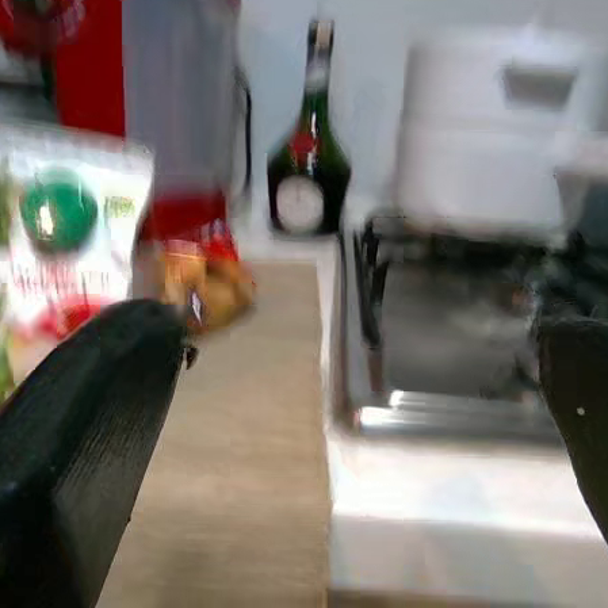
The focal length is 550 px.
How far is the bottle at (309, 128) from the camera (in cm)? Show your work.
Real size ≈ 22.6 cm
Endpoints: (309, 29), (309, 234)
Size in pixels = 234 - 29 = 205 px
Distance from the camera = focal length × real size / size in pixels = 550 × 22.6 / 205 = 60.6 cm
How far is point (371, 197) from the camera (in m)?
0.73
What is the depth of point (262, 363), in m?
0.29
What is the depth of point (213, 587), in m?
0.18
